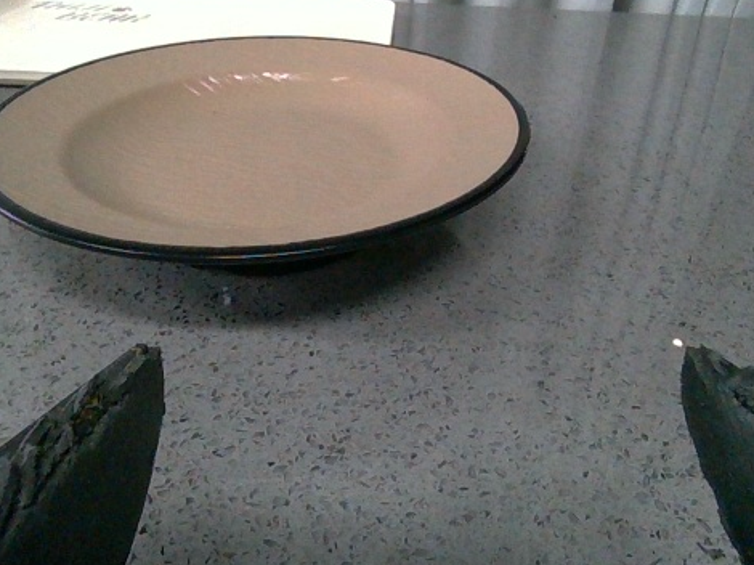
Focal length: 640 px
the plate at pixel (251, 150) forward separation from the fingertips along the gripper's axis: 213 millimeters
the plate at pixel (251, 150) L/R of the fingertips: left
